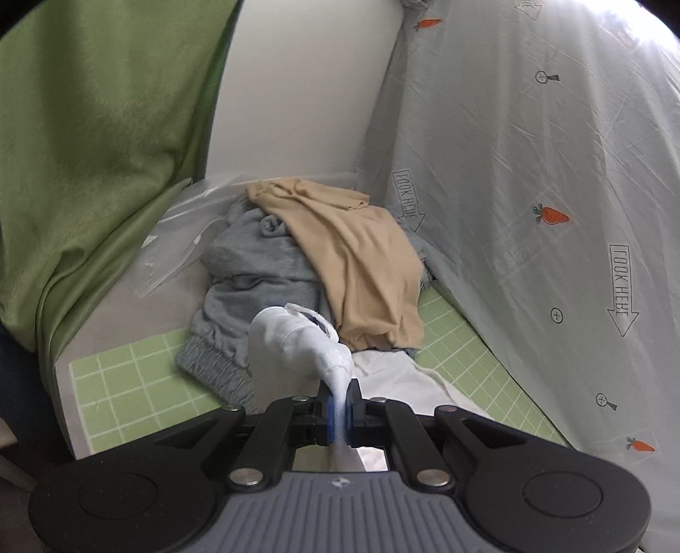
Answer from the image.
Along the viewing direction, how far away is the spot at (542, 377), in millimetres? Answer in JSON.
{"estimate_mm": 523}
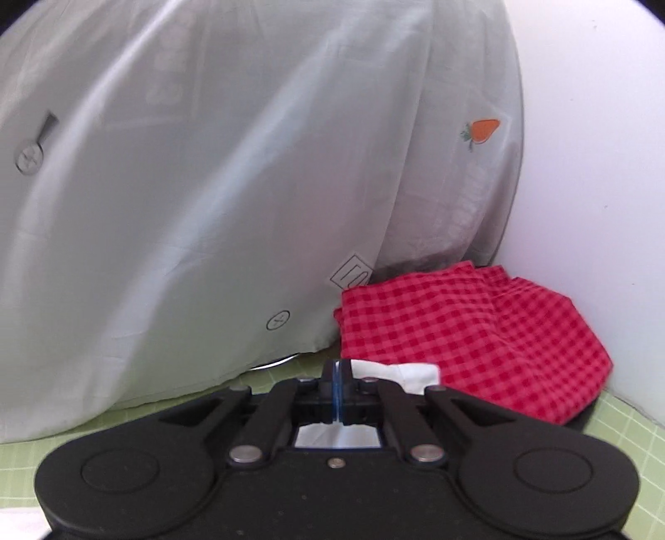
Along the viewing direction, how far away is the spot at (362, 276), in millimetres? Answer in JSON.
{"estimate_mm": 344}
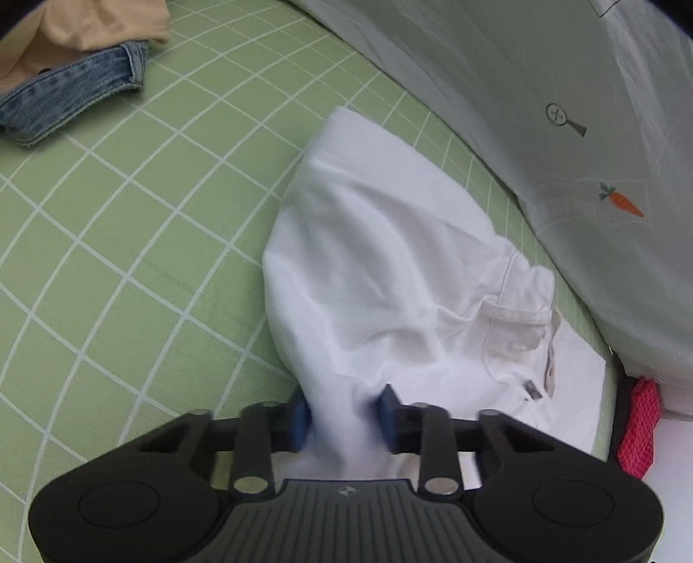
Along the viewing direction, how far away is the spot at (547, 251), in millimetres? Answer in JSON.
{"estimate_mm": 406}
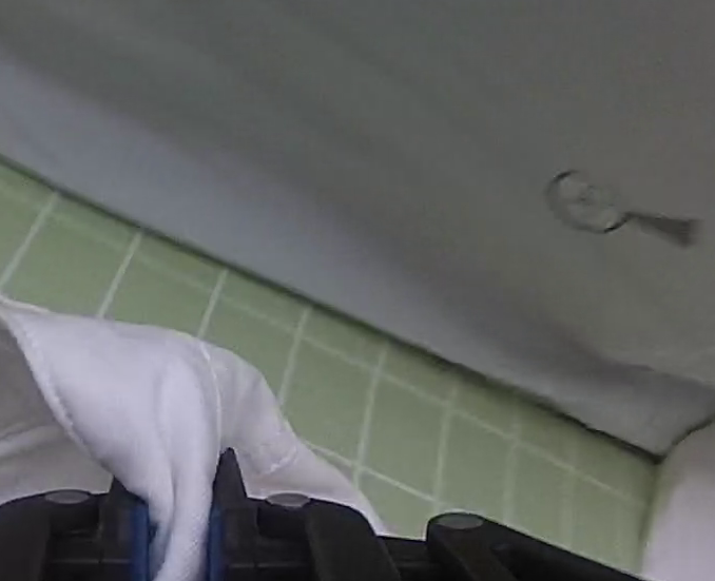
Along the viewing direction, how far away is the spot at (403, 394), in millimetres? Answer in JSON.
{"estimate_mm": 335}
